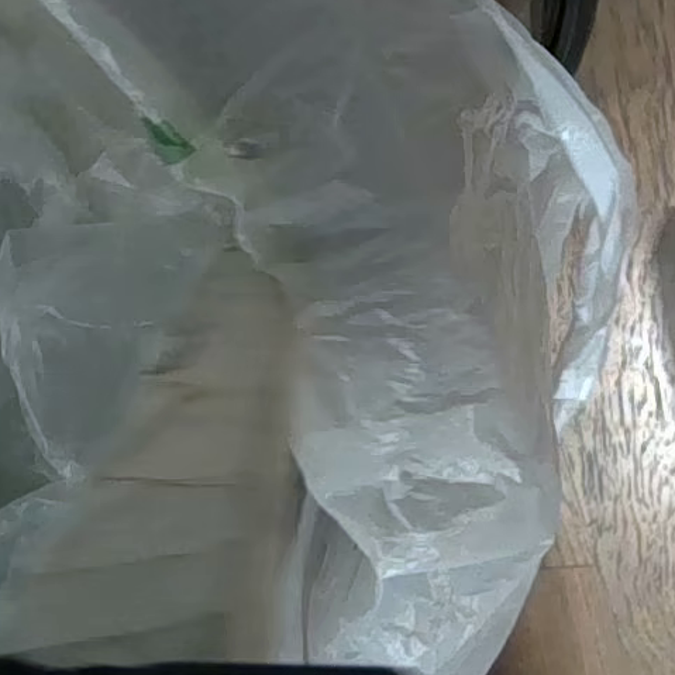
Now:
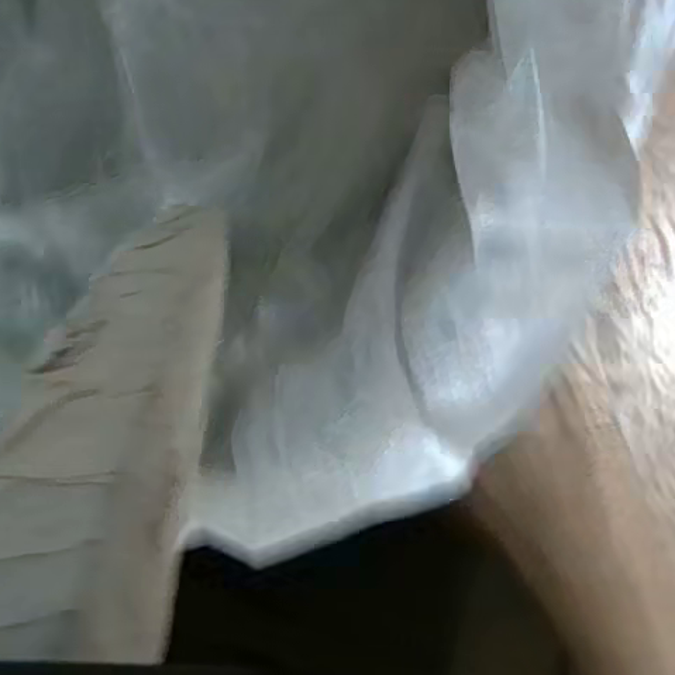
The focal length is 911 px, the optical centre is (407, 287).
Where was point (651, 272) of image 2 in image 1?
[645, 420]
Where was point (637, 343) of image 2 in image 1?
[623, 484]
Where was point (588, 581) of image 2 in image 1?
out of view
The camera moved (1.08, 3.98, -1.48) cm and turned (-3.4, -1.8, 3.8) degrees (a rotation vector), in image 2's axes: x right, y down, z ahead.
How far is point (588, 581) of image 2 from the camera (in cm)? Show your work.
Match in image 1: out of view, so can't triangulate
Estimated depth ≈ 65.7 cm
